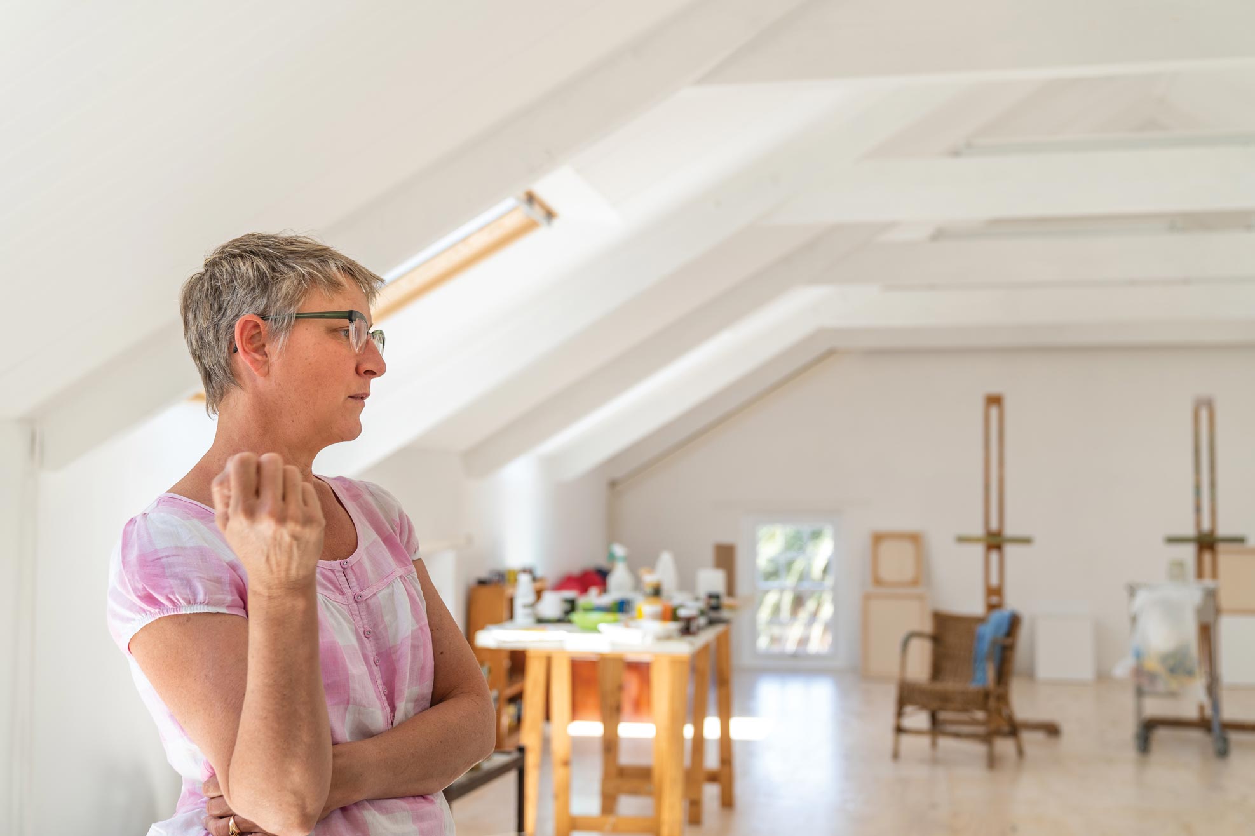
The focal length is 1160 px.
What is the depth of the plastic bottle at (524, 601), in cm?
554.7
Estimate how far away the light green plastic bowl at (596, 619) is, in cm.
519.5
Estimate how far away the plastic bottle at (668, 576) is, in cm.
693.4
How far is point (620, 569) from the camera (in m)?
6.414
